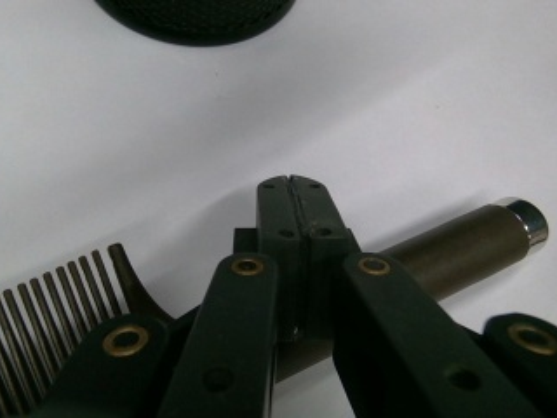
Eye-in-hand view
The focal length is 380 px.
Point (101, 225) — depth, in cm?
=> 10.4
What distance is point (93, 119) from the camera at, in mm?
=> 114
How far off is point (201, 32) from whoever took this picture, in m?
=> 0.126
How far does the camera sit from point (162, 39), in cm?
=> 12.8
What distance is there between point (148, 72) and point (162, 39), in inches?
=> 0.6
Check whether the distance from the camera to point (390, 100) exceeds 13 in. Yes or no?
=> no
